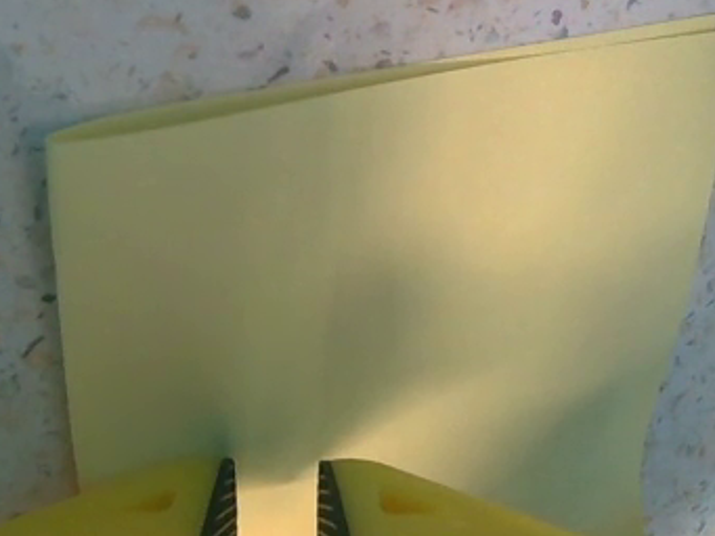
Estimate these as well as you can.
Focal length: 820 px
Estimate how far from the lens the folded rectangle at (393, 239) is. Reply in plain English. Approximately 0.095 metres.
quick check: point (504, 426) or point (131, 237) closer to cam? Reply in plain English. The nearer one is point (131, 237).
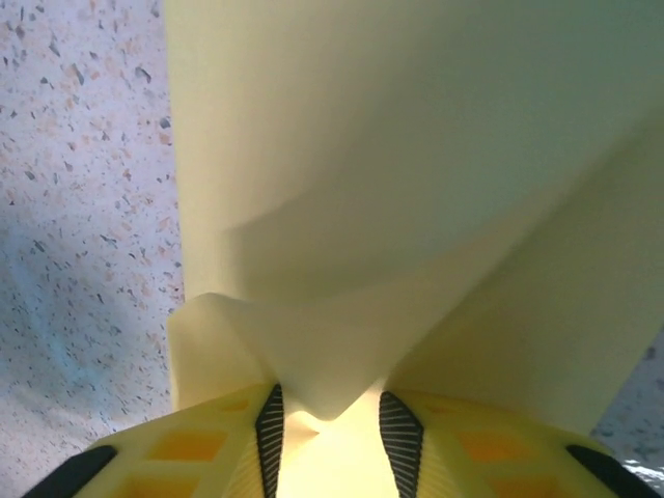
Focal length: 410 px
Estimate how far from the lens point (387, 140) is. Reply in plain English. Approximately 0.068 metres.
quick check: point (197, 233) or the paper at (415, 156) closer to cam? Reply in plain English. The nearer one is the paper at (415, 156).
